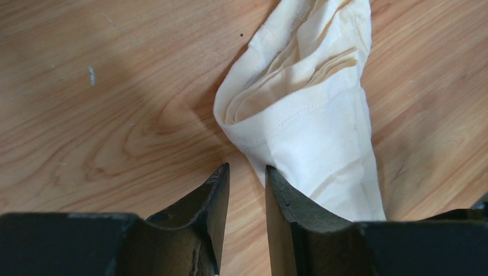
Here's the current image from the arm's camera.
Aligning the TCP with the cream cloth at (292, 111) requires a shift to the right.
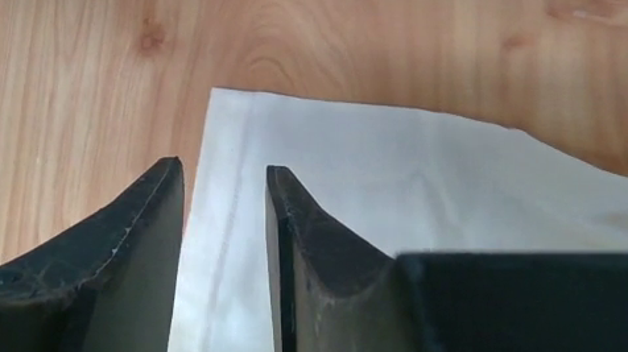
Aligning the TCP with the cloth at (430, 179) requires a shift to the right.
